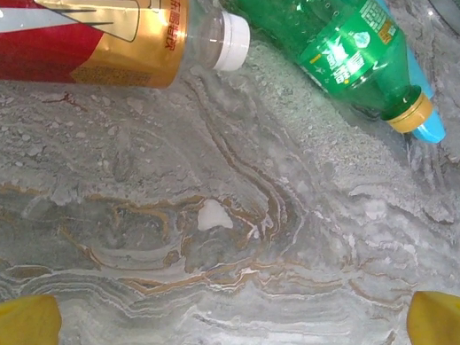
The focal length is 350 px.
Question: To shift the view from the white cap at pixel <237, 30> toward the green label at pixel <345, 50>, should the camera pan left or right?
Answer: right

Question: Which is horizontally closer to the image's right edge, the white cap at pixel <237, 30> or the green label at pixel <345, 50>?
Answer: the green label

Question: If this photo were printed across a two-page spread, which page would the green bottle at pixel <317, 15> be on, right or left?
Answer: right

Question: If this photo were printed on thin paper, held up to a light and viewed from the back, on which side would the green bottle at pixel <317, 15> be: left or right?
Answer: left

